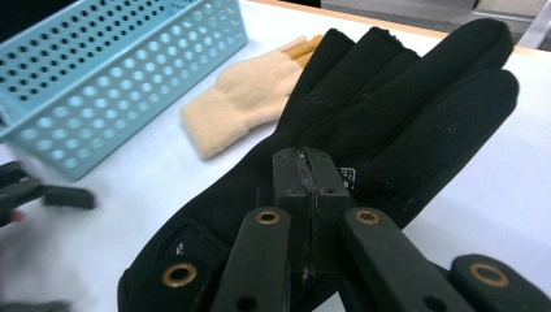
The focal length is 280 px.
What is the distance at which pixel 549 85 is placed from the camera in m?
0.24

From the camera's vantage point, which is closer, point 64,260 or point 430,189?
point 430,189

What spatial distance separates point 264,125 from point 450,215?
0.17 meters

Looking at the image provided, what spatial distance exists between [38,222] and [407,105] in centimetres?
33.3

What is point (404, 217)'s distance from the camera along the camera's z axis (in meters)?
0.10

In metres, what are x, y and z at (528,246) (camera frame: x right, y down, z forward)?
(0.158, 0.057, 0.176)

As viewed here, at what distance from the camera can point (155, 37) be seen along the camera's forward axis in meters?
0.28

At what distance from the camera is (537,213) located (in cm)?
18.6

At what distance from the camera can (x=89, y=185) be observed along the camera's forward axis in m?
0.28

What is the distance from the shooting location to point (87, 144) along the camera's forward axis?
28.1 centimetres

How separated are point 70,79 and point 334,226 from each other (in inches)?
18.68

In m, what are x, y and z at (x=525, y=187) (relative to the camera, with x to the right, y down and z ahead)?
(0.176, 0.023, 0.197)

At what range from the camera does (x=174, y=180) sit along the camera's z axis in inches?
10.52

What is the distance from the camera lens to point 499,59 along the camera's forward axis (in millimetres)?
99

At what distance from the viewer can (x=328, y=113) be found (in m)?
0.14

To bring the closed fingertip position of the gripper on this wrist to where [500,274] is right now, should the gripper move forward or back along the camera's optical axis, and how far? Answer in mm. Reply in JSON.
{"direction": "back", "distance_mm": 60}

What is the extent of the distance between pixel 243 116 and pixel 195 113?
0.05 metres

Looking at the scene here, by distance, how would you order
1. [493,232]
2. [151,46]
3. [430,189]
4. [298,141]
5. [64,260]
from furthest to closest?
[151,46]
[64,260]
[493,232]
[298,141]
[430,189]

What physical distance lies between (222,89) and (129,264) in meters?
0.18

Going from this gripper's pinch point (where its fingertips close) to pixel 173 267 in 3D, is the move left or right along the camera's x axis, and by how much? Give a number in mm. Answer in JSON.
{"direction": "left", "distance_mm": 29}

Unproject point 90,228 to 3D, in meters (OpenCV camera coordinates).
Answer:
(-0.168, 0.066, 0.255)

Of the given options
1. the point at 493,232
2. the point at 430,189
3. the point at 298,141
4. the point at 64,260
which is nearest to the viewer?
the point at 430,189

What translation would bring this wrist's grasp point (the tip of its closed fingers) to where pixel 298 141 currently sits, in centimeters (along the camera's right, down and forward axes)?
(0.3, -1.4, 3.2)

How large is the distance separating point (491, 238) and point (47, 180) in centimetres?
40.5

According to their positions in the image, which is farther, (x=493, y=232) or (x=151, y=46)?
(x=151, y=46)

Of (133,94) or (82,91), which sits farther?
(133,94)

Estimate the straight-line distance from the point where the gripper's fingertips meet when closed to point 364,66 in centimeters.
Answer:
6.5
